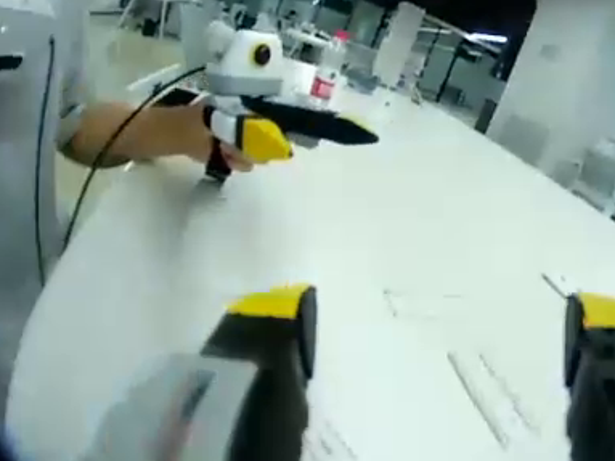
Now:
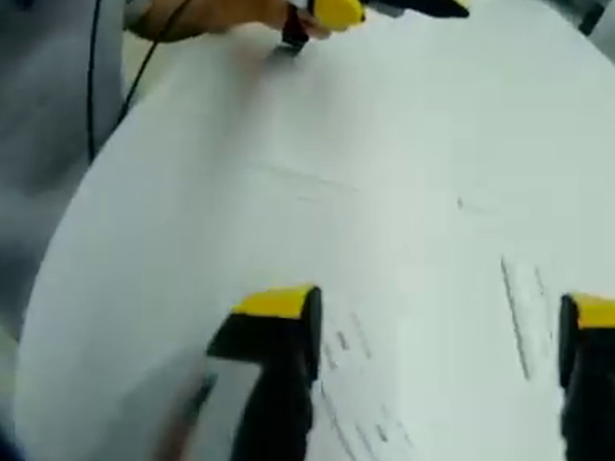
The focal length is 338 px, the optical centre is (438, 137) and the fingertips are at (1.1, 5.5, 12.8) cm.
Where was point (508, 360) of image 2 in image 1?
[477, 436]
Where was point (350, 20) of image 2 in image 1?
[277, 156]
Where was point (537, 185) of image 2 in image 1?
[464, 283]
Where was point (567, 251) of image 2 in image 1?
[506, 332]
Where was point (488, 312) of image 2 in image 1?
[449, 401]
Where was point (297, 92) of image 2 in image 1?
[226, 220]
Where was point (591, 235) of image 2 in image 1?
[525, 315]
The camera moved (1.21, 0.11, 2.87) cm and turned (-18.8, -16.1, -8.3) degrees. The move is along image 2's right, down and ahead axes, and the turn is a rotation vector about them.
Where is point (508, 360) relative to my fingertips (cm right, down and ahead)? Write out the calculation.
Same point in image 1: (477, 436)
Lens distortion: too large to triangulate
Depth ≈ 18.9 cm
Right of the camera ≈ 4.7 cm
Down from the camera ≈ 15.1 cm
Offset = (right, down, depth) - fingertips = (4.7, 15.1, 18.9) - (1.1, 5.5, 12.8) = (3.6, 9.6, 6.1) cm
Between the fingers? no
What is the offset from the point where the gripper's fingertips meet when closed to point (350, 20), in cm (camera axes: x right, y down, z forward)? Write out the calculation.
Same point in image 1: (277, 156)
Lens distortion: too large to triangulate
Depth ≈ 22.2 cm
Right of the camera ≈ -6.2 cm
Down from the camera ≈ -8.2 cm
Offset = (right, down, depth) - fingertips = (-6.2, -8.2, 22.2) - (1.1, 5.5, 12.8) = (-7.3, -13.7, 9.4) cm
Between the fingers? no
